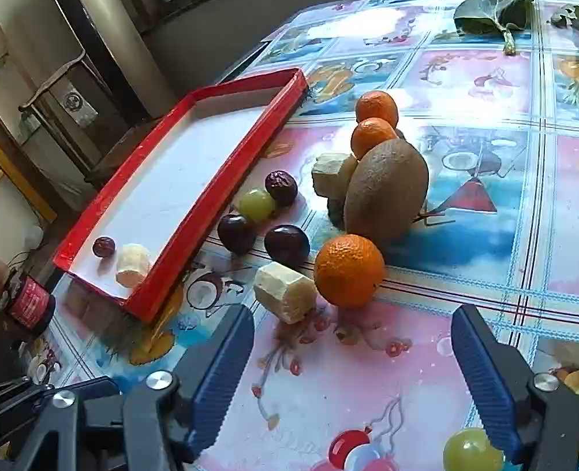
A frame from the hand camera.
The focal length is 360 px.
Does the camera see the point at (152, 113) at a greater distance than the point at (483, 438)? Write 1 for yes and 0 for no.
1
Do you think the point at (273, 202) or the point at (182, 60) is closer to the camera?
Of the point at (273, 202) and the point at (182, 60), nearest the camera position is the point at (273, 202).
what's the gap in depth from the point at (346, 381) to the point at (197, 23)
The distance from the camera to the point at (197, 23) minus the distance to the point at (346, 381) comes out to 138 centimeters.
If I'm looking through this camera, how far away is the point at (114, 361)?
From the lens, the point at (114, 361) is about 23 centimeters away.
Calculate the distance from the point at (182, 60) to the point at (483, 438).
The vector from the point at (182, 60) to the point at (483, 438) has a length of 209 centimeters.
